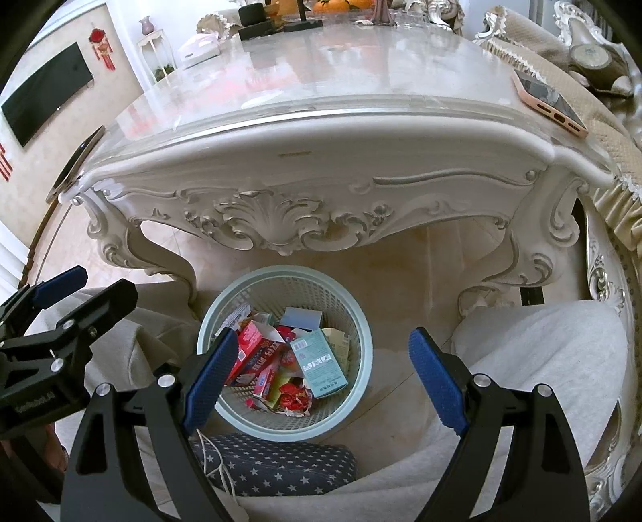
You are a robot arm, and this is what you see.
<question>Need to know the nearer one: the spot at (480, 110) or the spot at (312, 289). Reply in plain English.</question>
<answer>The closer one is the spot at (480, 110).</answer>
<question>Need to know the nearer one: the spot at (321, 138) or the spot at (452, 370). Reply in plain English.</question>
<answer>The closer one is the spot at (452, 370).</answer>
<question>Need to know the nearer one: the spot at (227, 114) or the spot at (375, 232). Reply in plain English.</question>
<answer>The closer one is the spot at (227, 114).</answer>
